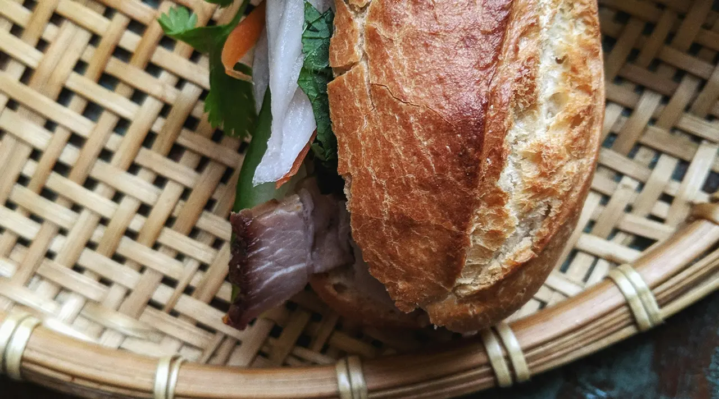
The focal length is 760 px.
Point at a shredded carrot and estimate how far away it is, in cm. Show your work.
Pixel: (297, 163)
Edges: (278, 188), (316, 129)
Size in pixels = √((316 − 278)² + (188 − 129)²) = 70 px
Physical size ≈ 2.0 cm
Depth = focal length × physical size / size in pixels = 760 × 2.0 / 70 = 21.7 cm
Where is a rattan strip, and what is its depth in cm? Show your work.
Pixel: (637, 296)
Edges: (618, 266), (655, 325)
Size in pixels = √((655 − 618)² + (325 − 266)²) = 70 px
Physical size ≈ 2.2 cm
Depth = focal length × physical size / size in pixels = 760 × 2.2 / 70 = 23.9 cm
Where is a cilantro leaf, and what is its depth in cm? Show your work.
Pixel: (229, 100)
Edges: (216, 51), (239, 137)
Size in pixels = √((239 − 216)² + (137 − 51)²) = 89 px
Physical size ≈ 2.9 cm
Depth = focal length × physical size / size in pixels = 760 × 2.9 / 89 = 24.8 cm
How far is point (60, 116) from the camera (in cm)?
25.5
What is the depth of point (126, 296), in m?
0.257
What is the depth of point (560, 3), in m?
0.196
